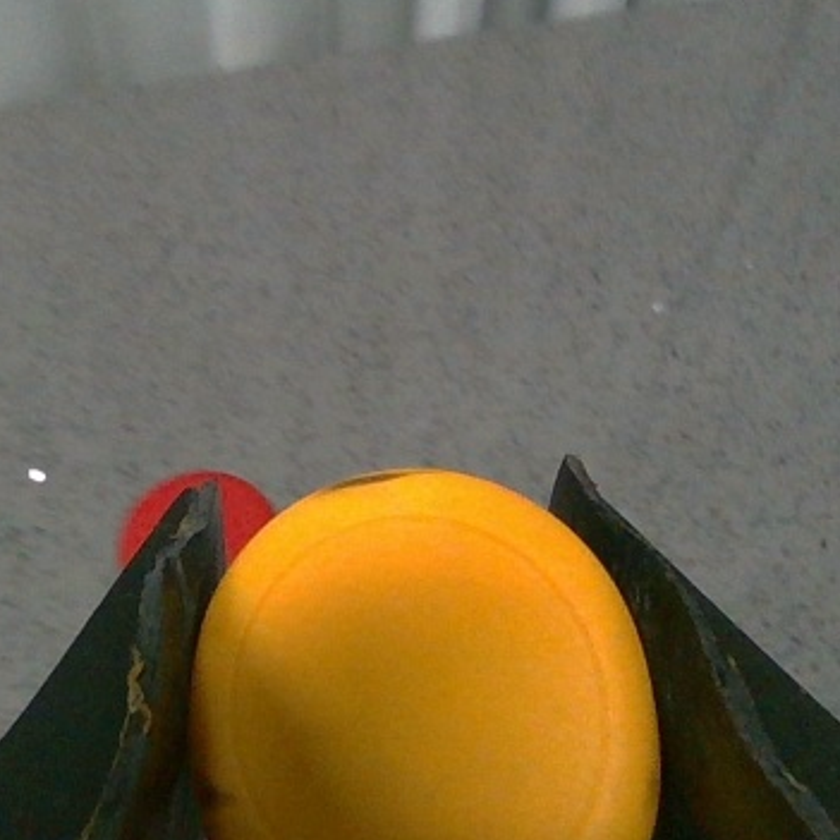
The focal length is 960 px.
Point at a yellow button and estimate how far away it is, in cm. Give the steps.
Location: (424, 690)
Edge pixels: (197, 667), (644, 667)
Span in pixels = 644 − 197 = 447 px
True span ≈ 3.5 cm
Distance from the camera = focal length × true span / span in pixels = 960 × 3.5 / 447 = 7.5 cm
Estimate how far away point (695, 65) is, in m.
0.51
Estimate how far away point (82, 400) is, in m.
0.35
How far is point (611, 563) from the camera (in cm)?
8.1
